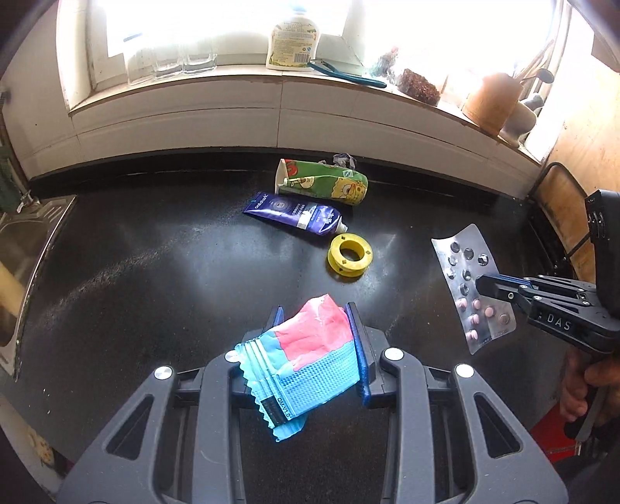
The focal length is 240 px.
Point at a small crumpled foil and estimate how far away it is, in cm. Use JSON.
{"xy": [345, 160], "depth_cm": 37.3}
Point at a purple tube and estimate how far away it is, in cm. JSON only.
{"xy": [298, 217], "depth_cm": 32.3}
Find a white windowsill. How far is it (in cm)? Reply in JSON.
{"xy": [248, 70], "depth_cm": 28.2}
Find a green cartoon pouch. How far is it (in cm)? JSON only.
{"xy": [326, 182], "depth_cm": 32.8}
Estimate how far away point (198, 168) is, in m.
0.379
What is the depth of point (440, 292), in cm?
30.4
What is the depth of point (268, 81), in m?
0.284
